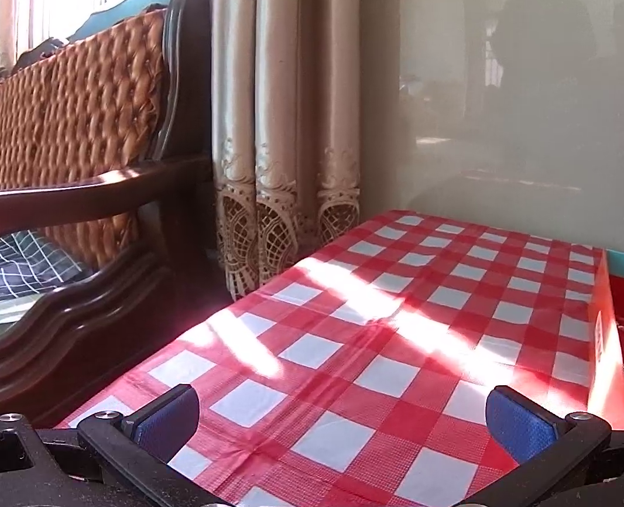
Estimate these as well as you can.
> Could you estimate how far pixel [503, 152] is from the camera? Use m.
0.554 m
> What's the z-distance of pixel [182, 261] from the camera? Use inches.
27.0 in
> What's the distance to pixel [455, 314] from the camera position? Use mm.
329 mm
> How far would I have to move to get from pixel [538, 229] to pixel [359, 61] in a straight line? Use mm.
347 mm
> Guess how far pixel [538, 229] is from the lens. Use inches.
21.8 in
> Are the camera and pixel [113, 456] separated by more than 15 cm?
no
